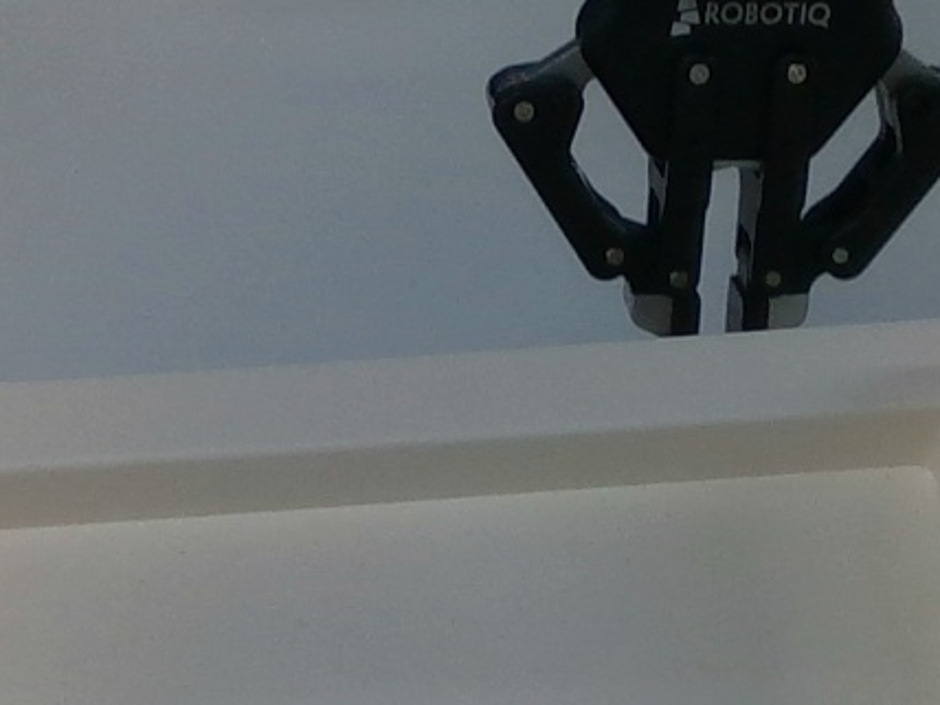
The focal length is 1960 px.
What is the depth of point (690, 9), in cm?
49.5
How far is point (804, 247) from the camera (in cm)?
52.9
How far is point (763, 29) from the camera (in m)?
0.498
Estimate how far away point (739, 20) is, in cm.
49.7
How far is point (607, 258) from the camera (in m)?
0.519
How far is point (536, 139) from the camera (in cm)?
50.5
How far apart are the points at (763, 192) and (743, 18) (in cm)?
4.5
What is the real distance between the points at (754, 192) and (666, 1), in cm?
5.8
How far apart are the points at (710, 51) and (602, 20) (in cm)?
2.9
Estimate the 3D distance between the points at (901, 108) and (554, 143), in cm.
9.3
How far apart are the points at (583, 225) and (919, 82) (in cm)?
9.6
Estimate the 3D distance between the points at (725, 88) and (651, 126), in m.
0.021
